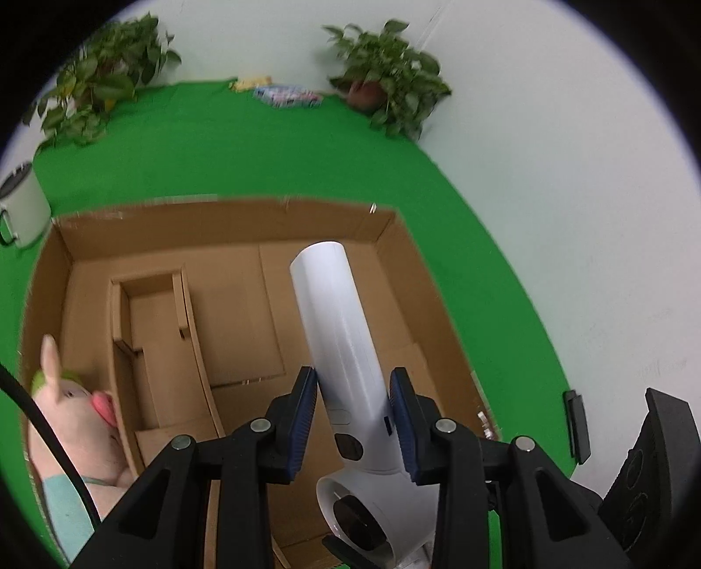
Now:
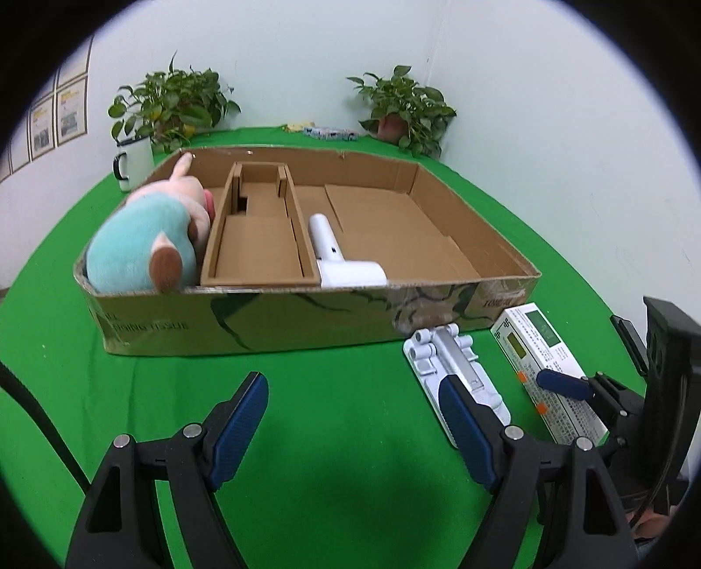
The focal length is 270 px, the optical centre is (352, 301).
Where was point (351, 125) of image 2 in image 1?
[316, 82]
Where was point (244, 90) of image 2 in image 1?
[188, 36]
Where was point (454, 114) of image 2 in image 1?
[448, 93]
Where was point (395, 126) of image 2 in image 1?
[371, 92]
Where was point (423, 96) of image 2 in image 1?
[415, 65]
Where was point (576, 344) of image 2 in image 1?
hidden
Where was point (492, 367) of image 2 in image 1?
hidden
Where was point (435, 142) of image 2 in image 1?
[417, 122]
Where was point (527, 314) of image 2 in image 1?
hidden
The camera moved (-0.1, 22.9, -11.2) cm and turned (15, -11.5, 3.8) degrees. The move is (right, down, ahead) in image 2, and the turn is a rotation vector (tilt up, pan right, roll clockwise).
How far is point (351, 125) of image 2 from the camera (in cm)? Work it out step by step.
In image 1: (316, 82)
Lens distortion: too large to triangulate
Estimated depth ≈ 106.3 cm
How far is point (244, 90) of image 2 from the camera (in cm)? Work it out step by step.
In image 1: (188, 36)
Lens distortion: too large to triangulate
Estimated depth ≈ 80.8 cm
